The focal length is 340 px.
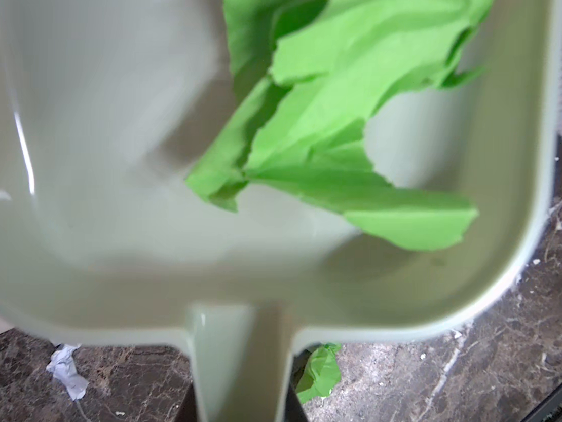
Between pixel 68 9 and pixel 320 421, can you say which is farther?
pixel 320 421

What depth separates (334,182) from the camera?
0.248 feet

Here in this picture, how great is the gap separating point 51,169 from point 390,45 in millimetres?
76

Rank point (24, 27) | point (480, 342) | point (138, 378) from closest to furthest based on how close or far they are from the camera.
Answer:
point (24, 27) < point (138, 378) < point (480, 342)

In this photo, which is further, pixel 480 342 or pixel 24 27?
pixel 480 342

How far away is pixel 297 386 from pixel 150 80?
0.313 metres

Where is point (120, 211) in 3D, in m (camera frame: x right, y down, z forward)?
(-0.038, 0.000, 0.076)

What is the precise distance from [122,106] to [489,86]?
7.7 cm

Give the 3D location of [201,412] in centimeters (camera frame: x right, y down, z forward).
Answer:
(-1.7, 4.0, 7.2)

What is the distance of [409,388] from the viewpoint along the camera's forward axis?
0.360m

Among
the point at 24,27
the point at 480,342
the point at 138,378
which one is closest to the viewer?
the point at 24,27

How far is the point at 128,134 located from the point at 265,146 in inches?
1.23

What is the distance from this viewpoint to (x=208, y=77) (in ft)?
0.239

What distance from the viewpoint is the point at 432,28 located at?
6.9 centimetres

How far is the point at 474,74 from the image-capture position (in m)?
0.075

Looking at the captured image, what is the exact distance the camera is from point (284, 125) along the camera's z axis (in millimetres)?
71

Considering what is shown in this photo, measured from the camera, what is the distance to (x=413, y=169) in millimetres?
82

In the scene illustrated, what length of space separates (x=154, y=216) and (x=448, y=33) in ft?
0.231

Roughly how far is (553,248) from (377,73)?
402mm

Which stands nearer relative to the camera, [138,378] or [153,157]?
[153,157]

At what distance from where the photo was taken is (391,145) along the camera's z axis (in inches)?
3.21

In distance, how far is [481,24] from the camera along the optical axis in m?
0.075

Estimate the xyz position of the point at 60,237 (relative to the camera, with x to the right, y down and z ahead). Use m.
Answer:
(-0.050, 0.006, 0.072)
